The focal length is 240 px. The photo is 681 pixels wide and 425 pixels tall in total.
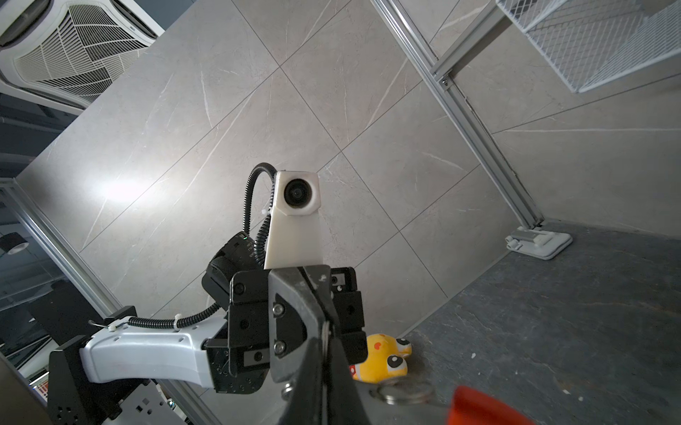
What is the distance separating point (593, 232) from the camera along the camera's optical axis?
453 millimetres

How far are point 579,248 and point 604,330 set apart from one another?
0.583ft

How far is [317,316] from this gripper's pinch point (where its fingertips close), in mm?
16

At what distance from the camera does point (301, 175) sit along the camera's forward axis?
18.2cm

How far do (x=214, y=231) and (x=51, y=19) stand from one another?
1690mm

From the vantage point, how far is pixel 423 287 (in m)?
0.65

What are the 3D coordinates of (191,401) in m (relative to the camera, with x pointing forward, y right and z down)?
(0.674, -0.378, 0.499)

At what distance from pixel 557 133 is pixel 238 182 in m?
0.69

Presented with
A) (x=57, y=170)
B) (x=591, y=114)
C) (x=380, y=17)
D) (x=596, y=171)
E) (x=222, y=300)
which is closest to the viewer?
(x=222, y=300)

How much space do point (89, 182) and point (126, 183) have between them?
0.328ft

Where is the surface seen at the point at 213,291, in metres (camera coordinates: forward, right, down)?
(0.243, -0.114, 0.075)

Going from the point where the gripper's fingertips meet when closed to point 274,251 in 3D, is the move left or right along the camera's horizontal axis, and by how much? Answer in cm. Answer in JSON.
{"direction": "left", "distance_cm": 3.7}

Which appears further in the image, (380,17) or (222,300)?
(380,17)

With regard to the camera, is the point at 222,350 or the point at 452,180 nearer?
the point at 222,350

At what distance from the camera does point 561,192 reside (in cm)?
50.4

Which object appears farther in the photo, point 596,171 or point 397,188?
point 397,188

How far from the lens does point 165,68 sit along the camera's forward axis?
1.999ft

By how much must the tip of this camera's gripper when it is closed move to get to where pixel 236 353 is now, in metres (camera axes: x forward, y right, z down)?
(0.075, -0.062, 0.043)

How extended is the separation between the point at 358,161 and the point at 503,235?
17.05 inches

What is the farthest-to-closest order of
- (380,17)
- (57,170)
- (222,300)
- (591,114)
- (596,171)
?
(57,170), (380,17), (596,171), (591,114), (222,300)

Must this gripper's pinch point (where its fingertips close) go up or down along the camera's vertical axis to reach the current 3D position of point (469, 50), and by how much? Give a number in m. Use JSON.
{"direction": "up", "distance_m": 0.337}

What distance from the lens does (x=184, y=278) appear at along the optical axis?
0.66m

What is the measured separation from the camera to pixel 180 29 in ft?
1.97

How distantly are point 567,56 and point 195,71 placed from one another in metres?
0.71

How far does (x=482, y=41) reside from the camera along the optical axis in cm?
44.5

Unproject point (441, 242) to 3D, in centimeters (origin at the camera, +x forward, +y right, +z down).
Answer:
(64.1, 31.0, 7.3)

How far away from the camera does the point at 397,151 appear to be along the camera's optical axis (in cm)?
62.3
